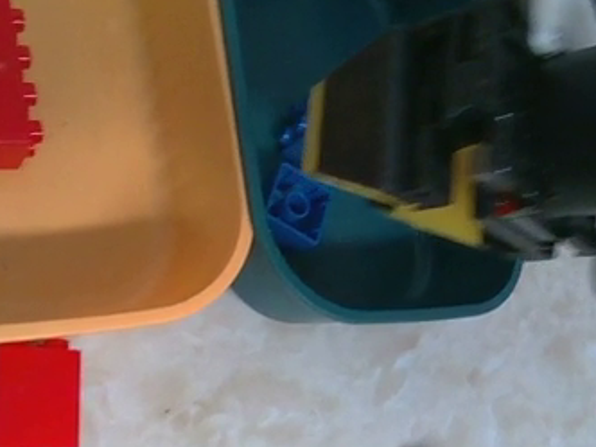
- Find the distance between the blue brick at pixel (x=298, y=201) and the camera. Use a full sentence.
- The camera sees the blue brick at pixel (x=298, y=201) at a depth of 36cm.
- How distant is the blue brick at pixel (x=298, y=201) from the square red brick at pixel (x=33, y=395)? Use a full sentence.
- The square red brick at pixel (x=33, y=395) and the blue brick at pixel (x=298, y=201) are 16cm apart.
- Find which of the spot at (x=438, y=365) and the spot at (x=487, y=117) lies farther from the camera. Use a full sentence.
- Measured from the camera, the farther of the spot at (x=438, y=365) and the spot at (x=487, y=117) is the spot at (x=438, y=365).
